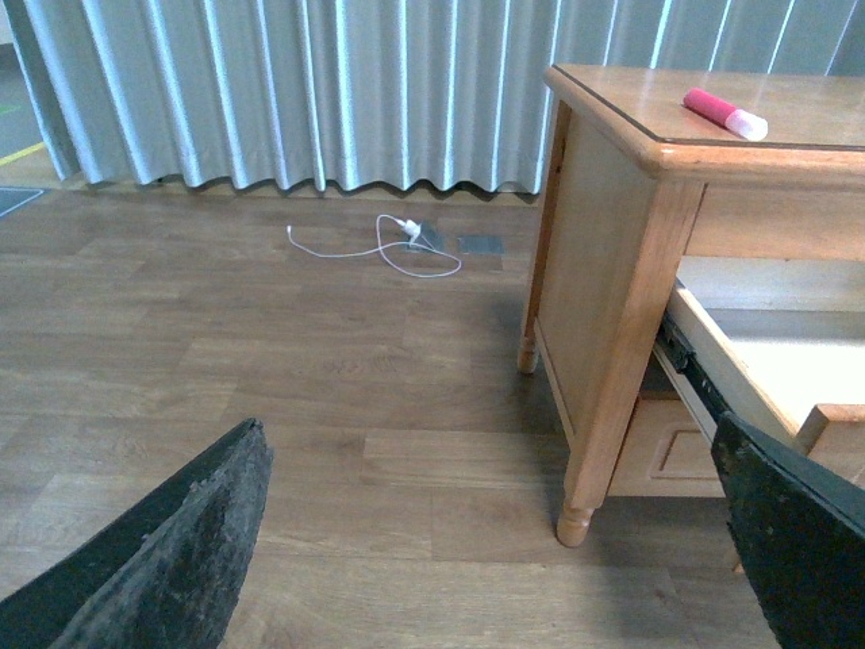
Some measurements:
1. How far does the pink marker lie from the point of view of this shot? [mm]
about 401 millimeters
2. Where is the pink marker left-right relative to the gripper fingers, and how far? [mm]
right by 221 millimeters
